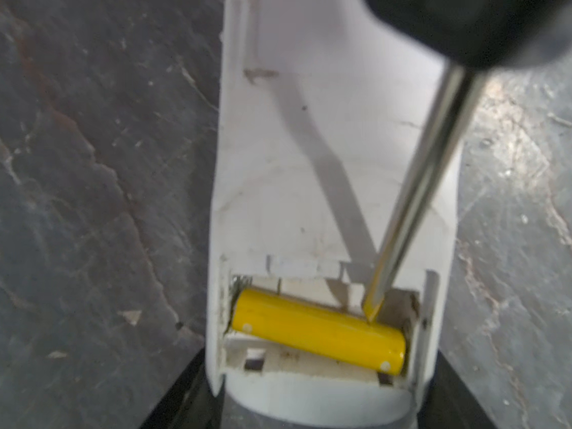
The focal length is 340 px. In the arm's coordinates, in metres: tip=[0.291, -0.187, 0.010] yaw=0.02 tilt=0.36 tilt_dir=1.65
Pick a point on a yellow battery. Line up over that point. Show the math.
Yellow battery: at (293, 323)
Spot straight below the gripper: (315, 369)
Offset right in the image ≈ -0.005 m
Offset up in the image ≈ 0.017 m
Image right, in the arm's axes = (cos(yaw), sin(yaw)) = (cos(0.02), sin(0.02)) = (1.000, 0.020)
Image up, in the arm's axes = (-sin(yaw), cos(yaw)) = (-0.020, 1.000)
Move = offset right × image right + offset up × image up = -0.005 × (1.000, 0.020) + 0.017 × (-0.020, 1.000) = (-0.005, 0.017) m
Target = tip + move = (0.291, -0.187) + (-0.005, 0.017) = (0.286, -0.170) m
Distance to move = √((-0.005)² + 0.017²) = 0.018 m
Lined up before the move (within 0.02 m)? 0.018 < 0.02, so yes
